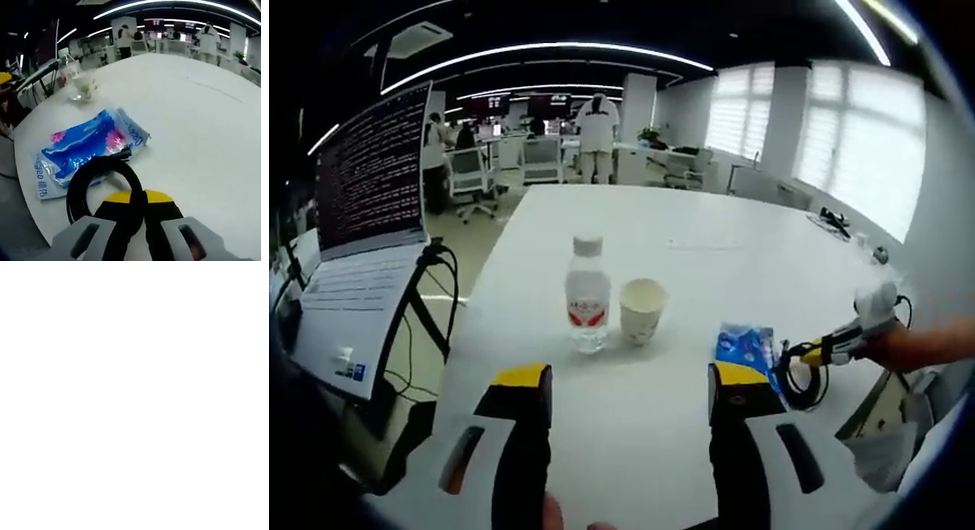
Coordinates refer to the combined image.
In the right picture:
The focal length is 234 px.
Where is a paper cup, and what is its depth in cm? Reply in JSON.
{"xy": [642, 310], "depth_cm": 29.4}
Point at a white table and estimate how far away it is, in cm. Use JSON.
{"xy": [732, 238], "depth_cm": 73.3}
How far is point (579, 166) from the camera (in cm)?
272.6
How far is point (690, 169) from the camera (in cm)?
337.9
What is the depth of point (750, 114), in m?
2.98
